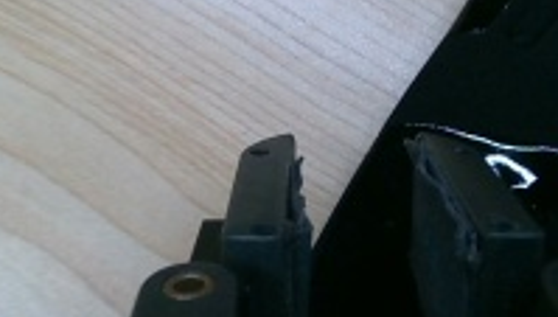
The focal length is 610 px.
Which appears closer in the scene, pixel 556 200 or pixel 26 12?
pixel 556 200

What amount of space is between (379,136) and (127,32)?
64 millimetres

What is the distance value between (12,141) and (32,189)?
0.01 meters

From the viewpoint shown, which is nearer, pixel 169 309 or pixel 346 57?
pixel 169 309

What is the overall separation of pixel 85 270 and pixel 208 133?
1.55 inches

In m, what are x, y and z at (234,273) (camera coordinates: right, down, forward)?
(-0.005, 0.013, 0.072)

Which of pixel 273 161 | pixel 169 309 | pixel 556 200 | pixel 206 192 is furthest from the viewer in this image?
pixel 206 192

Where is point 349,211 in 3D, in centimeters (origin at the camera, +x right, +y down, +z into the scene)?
(1.3, 1.0, 11.1)

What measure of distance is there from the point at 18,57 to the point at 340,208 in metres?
0.09

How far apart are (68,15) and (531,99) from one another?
106mm

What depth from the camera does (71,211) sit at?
0.14 m

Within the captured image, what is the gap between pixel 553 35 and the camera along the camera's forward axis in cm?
12.0

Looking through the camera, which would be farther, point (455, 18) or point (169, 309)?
point (455, 18)

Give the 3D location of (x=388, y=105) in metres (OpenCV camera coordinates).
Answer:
(0.025, -0.012, 0.136)

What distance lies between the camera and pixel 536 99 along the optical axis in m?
0.12

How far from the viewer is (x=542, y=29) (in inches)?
4.73

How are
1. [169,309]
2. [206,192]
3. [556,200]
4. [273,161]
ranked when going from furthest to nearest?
1. [206,192]
2. [556,200]
3. [273,161]
4. [169,309]

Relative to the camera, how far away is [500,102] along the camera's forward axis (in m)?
0.12

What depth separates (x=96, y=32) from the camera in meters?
0.14

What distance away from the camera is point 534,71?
0.388 ft

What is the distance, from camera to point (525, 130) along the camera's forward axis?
0.12 m

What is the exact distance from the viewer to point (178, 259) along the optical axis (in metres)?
0.13
